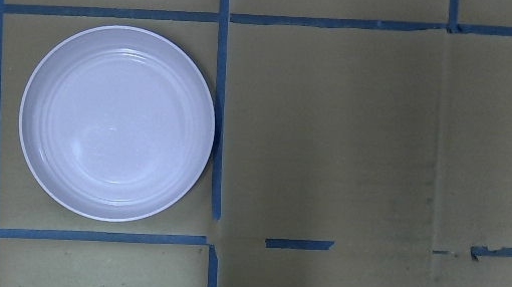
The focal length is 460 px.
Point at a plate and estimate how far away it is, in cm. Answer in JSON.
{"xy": [116, 110], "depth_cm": 49.8}
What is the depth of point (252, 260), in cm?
50.7
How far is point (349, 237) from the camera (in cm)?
50.8
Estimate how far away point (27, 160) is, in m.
0.477
